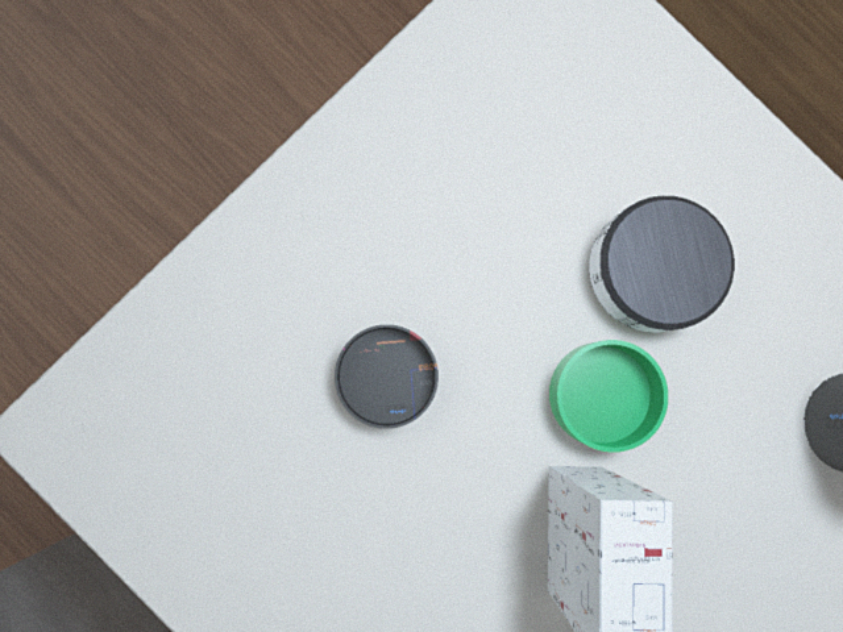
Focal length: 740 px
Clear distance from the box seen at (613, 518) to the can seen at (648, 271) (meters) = 0.092m
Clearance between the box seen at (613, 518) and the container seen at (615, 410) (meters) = 0.012m
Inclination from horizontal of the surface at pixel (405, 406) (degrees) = 0 deg
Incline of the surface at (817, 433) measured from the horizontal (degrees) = 90 deg
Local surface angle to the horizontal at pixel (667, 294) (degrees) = 0 deg
